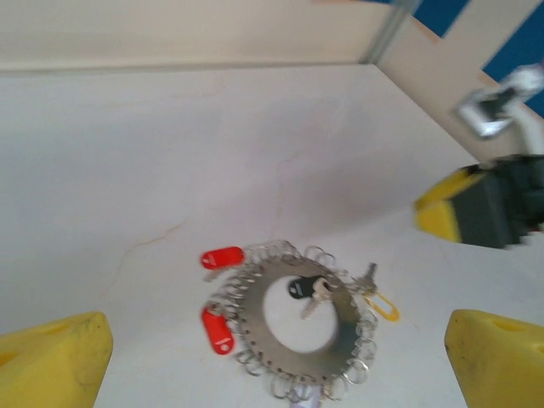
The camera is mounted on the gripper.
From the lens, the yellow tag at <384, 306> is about 40 cm away.
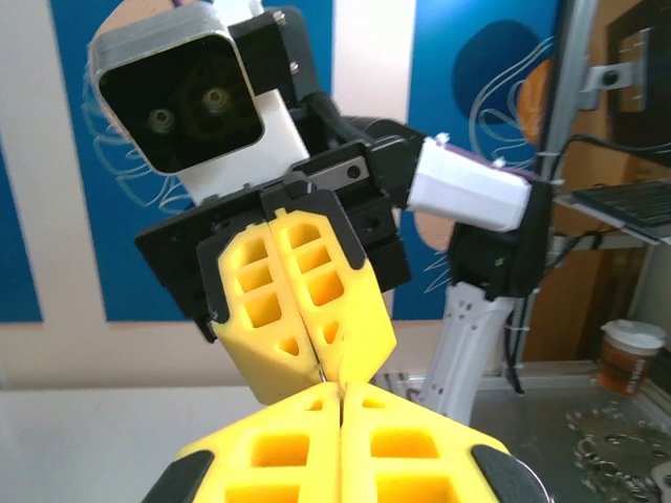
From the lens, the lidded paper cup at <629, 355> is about 77 cm away.
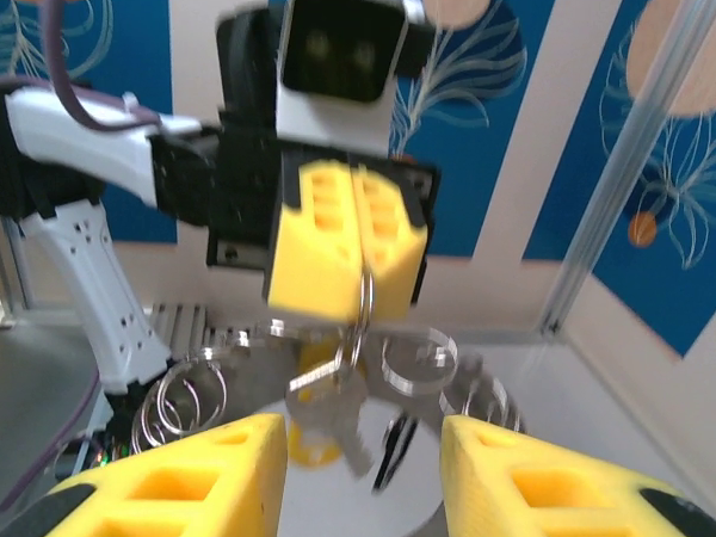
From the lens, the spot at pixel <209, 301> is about 85 cm away.
